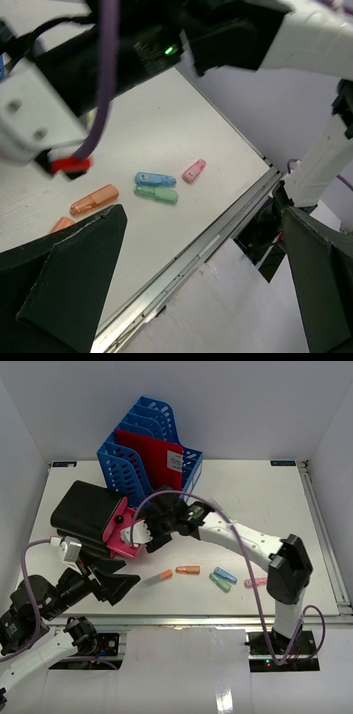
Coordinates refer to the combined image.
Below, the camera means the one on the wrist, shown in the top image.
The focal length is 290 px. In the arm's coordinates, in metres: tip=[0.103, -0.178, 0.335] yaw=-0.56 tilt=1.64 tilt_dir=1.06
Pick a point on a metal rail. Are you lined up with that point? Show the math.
Metal rail: at (204, 246)
Spot straight below the gripper: (64, 349)
Gap right in the image ≈ 0.187 m
Gap up in the image ≈ 0.199 m
Image right, in the arm's axes = (cos(yaw), sin(yaw)) = (cos(-0.56), sin(-0.56)) = (0.847, -0.531)
Image up, in the arm's axes = (-sin(yaw), cos(yaw)) = (0.531, 0.847)
Move = gap right × image right + gap up × image up = 0.187 × (0.847, -0.531) + 0.199 × (0.531, 0.847) = (0.264, 0.069) m
Goal = tip + move = (0.103, -0.178) + (0.264, 0.069) = (0.367, -0.109) m
Length of the move = √(0.264² + 0.069²) = 0.273 m
Lined up (within 0.02 m)? 0.273 ≥ 0.02, so no
